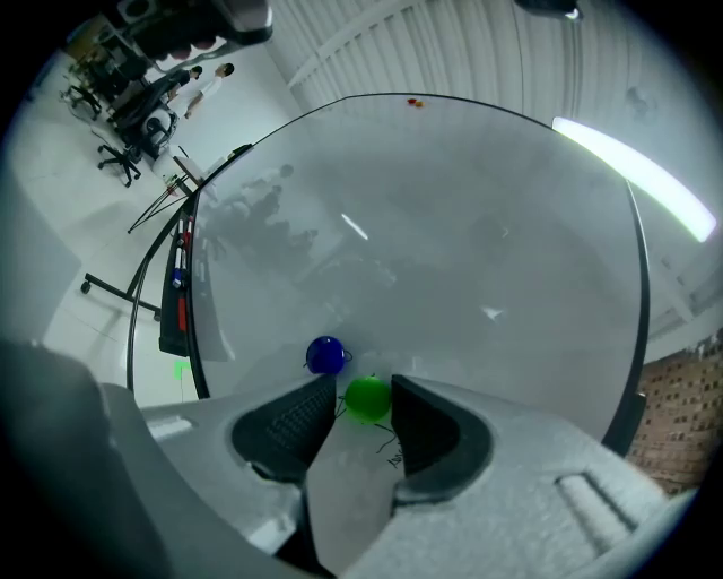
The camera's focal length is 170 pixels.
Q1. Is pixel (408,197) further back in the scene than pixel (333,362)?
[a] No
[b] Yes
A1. b

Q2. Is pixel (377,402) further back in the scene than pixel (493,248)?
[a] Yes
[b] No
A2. b

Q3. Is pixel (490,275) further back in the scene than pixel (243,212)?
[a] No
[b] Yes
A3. a

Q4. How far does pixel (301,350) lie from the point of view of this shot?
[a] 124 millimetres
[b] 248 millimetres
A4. a

